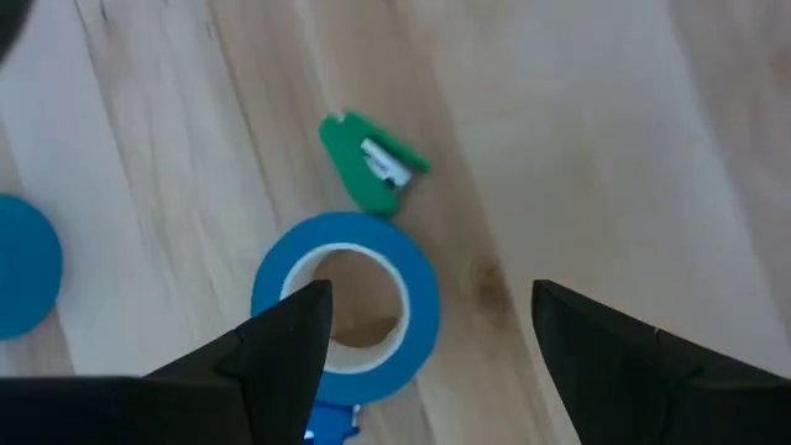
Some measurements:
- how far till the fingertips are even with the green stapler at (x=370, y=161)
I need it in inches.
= 1.5
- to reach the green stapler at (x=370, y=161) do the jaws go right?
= no
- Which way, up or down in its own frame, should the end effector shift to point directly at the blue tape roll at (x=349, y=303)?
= down
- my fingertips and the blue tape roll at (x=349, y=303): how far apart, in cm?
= 5.3
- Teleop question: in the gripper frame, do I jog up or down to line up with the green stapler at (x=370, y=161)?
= up
